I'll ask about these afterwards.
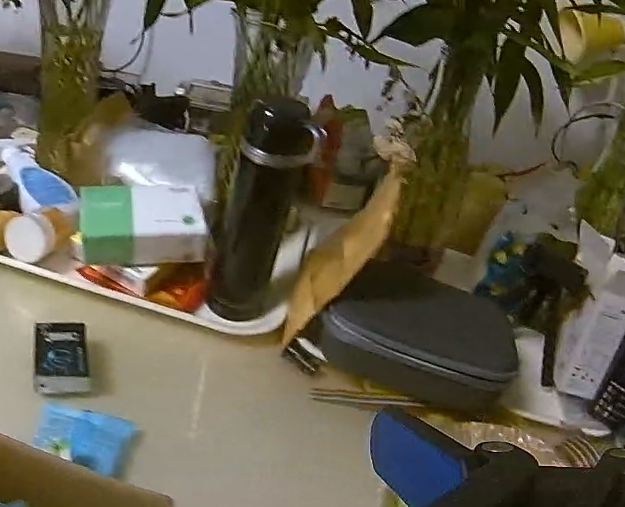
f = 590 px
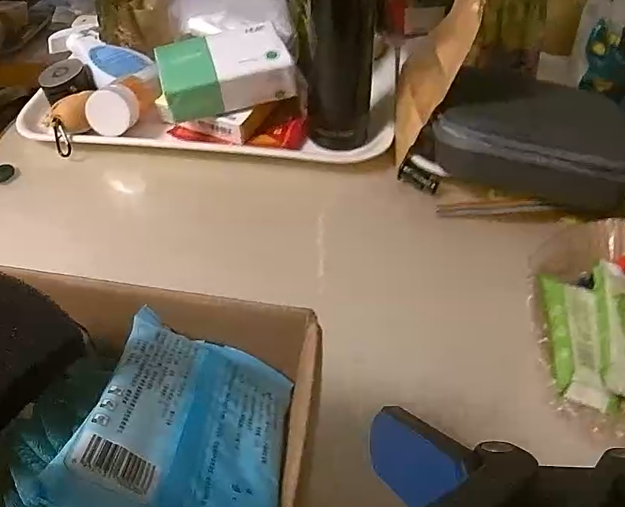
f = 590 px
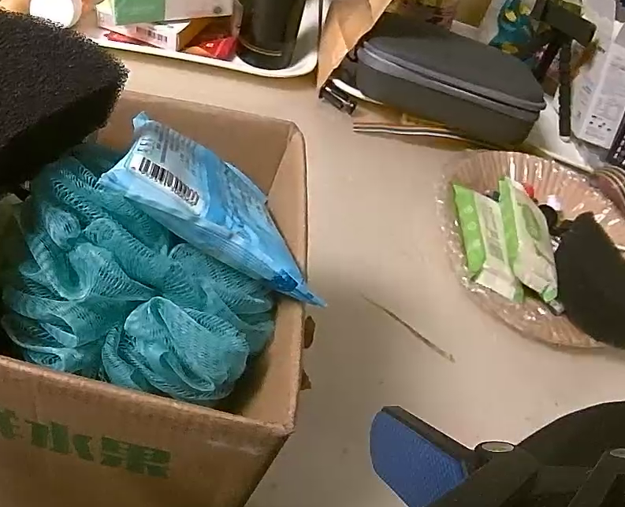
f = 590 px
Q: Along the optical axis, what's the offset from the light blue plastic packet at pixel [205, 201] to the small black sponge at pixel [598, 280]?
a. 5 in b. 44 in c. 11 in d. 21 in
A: c
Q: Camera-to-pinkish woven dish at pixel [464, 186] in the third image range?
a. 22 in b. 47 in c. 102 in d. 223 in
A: a
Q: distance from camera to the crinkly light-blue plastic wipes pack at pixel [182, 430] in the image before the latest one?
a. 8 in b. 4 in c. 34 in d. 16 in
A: a
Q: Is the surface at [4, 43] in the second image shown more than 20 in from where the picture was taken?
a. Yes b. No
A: a
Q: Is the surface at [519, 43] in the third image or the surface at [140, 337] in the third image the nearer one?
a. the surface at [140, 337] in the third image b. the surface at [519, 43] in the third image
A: a
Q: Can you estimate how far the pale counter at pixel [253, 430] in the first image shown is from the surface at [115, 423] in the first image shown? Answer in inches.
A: 5 in.
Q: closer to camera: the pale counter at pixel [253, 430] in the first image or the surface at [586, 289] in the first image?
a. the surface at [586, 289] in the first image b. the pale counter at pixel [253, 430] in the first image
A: b
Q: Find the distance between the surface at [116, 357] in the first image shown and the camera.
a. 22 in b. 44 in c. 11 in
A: a
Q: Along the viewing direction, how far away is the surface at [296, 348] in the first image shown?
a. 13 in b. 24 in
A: b
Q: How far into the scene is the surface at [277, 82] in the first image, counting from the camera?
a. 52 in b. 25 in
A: b
